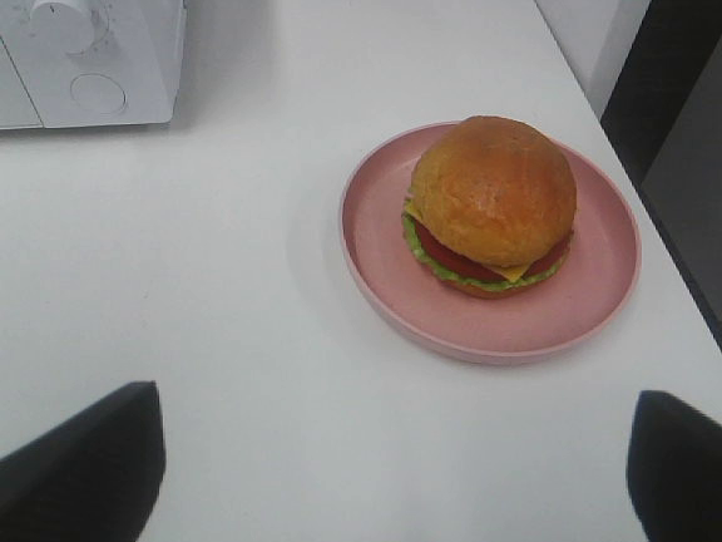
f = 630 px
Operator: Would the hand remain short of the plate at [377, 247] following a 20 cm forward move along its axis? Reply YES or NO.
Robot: YES
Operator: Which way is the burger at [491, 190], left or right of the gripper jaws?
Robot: right
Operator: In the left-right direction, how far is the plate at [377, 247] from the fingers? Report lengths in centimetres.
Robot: left 0.9
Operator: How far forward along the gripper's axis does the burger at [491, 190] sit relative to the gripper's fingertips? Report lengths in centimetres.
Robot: 24.6
